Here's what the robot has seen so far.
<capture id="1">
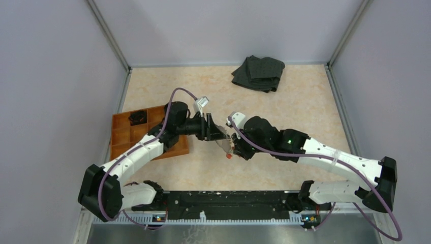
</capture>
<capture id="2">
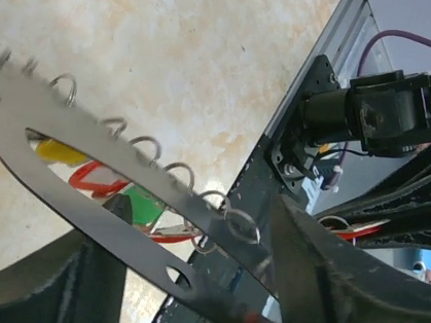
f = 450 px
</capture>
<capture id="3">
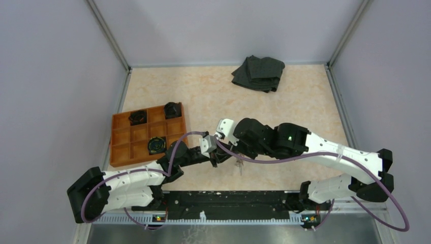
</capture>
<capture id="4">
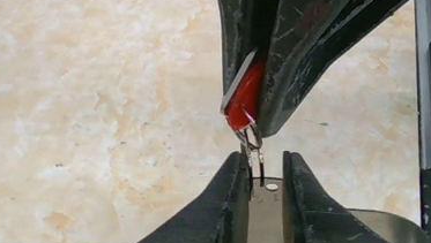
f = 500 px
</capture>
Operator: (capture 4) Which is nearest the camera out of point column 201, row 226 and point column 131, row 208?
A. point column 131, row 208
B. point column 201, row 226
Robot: B. point column 201, row 226
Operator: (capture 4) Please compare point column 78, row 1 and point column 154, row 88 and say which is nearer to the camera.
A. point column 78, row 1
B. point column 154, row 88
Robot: B. point column 154, row 88
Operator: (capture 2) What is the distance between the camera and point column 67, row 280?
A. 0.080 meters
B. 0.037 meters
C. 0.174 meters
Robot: A. 0.080 meters
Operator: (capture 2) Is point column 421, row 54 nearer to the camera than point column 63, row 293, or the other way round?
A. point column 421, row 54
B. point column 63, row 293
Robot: B. point column 63, row 293
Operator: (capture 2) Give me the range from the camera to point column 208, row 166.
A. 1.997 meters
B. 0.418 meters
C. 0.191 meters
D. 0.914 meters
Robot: B. 0.418 meters
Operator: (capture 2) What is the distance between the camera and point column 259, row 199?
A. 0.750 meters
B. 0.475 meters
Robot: B. 0.475 meters
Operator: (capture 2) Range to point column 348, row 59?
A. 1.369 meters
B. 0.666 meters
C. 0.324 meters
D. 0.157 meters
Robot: B. 0.666 meters
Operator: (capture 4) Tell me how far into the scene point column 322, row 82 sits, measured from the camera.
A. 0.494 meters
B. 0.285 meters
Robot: A. 0.494 meters
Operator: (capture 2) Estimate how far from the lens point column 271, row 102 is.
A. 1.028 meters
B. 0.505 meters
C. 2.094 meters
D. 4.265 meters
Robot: B. 0.505 meters
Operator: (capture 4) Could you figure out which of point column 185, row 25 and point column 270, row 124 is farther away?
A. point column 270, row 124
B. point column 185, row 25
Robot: B. point column 185, row 25
